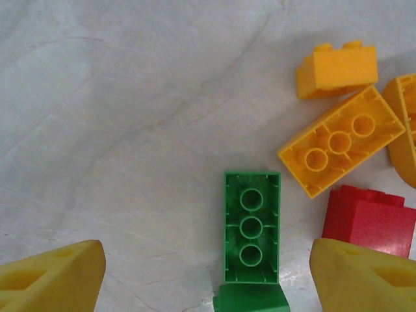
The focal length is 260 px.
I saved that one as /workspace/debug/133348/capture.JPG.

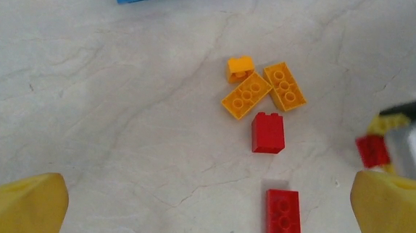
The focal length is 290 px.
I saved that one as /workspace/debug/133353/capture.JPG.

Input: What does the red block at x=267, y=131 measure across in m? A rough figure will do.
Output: 0.04 metres.
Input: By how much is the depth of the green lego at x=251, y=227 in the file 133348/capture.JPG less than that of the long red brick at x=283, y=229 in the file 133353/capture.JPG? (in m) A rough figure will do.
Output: 0.14 metres.
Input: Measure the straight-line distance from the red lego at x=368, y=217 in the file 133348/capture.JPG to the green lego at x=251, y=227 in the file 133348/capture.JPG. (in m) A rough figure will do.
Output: 0.06 metres.
